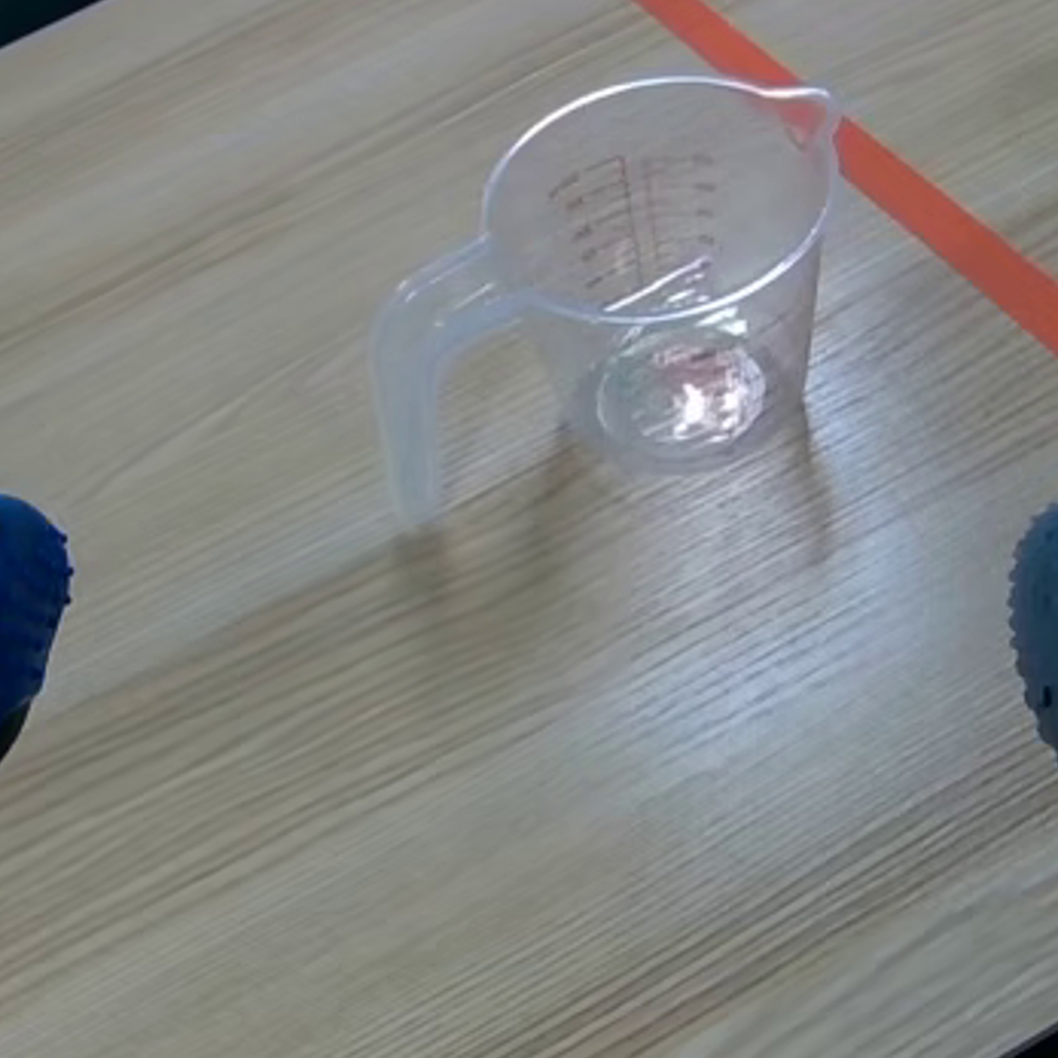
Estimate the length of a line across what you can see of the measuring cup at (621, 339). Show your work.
True size ≈ 10.7 cm
Endpoints: (575, 103), (647, 468)
Size in the image = √((647 − 575)² + (468 − 103)²) = 372 px
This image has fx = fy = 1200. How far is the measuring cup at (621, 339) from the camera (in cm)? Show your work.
Distance = focal length × true size / size in the image = 1200 × 10.7 / 372 = 34.5 cm
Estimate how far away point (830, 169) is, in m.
0.296
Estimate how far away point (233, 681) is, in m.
0.356
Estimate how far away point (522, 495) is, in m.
0.371
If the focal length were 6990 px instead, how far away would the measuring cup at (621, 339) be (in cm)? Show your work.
Distance = focal length × true size / size in the image = 6990 × 10.7 / 372 = 201.1 cm
